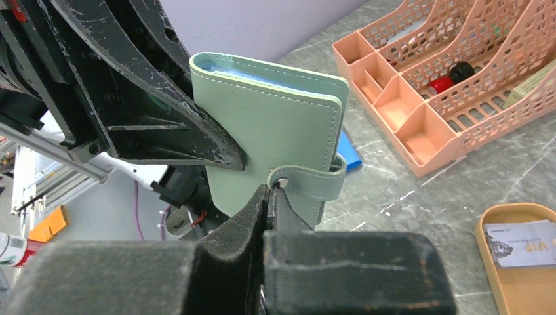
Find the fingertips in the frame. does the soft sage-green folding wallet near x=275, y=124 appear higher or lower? Higher.
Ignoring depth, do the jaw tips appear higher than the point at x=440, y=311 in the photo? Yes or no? Yes.
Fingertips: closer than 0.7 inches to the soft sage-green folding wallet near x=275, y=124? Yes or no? No.
